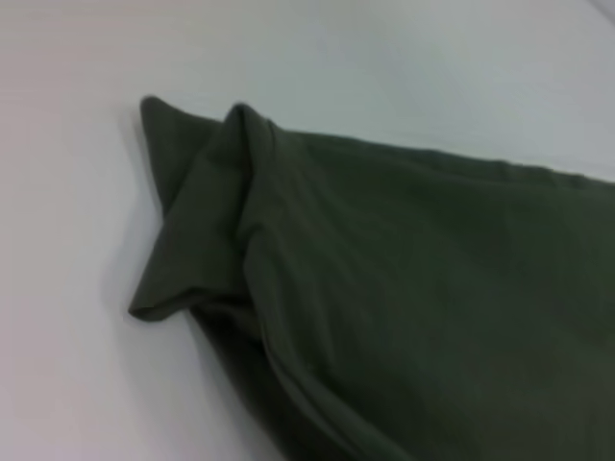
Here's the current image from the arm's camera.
depth from camera for the spot at (39, 367)
(Unit: millimetres) A rough figure will do. Leave out the unit.

197

depth from camera for the spot at (611, 124)
(Unit: millimetres) A rough figure will do. Leave out the unit.

616

depth from camera for the spot at (239, 170)
(Unit: millimetres) A rough figure will do. Leave out the unit.

295

